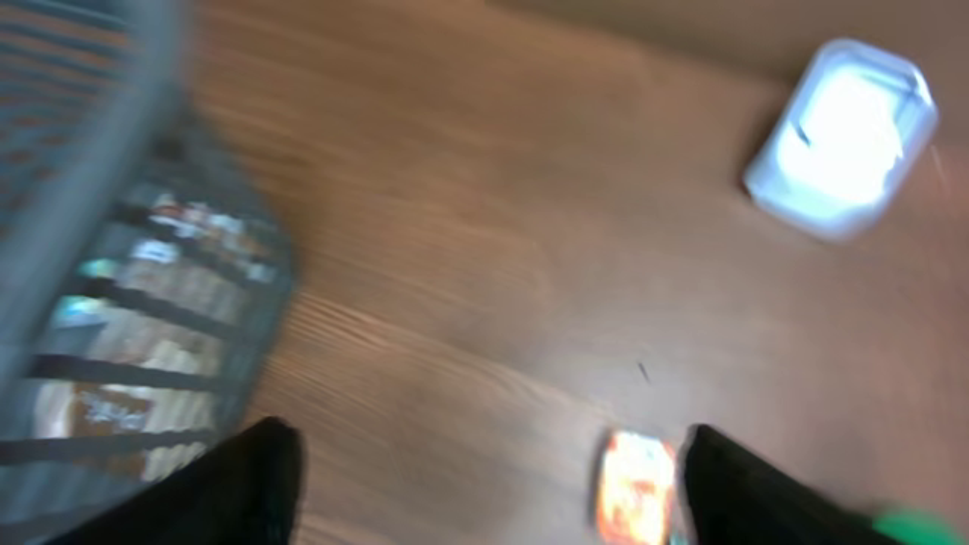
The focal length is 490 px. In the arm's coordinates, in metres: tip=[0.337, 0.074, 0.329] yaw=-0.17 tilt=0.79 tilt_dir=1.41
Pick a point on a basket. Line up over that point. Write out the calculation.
Basket: at (99, 127)
Where the gripper would land: (488, 444)
Error right in the picture ≈ -0.147 m
Error up in the picture ≈ 0.112 m
Picture right, in the arm's axes = (cos(yaw), sin(yaw)) = (cos(-0.17), sin(-0.17)) = (0.986, -0.169)
Picture up, in the arm's axes = (-sin(yaw), cos(yaw)) = (0.169, 0.986)
Move = error right * picture right + error up * picture up = -0.147 * (0.986, -0.169) + 0.112 * (0.169, 0.986) = (-0.126, 0.135) m
New position = tip + move = (0.337, 0.074) + (-0.126, 0.135) = (0.211, 0.209) m
Length of the move = sqrt((-0.126)^2 + 0.135^2) = 0.185 m
Lined up to begin with (within 0.02 m)? 0.185 >= 0.02, so no
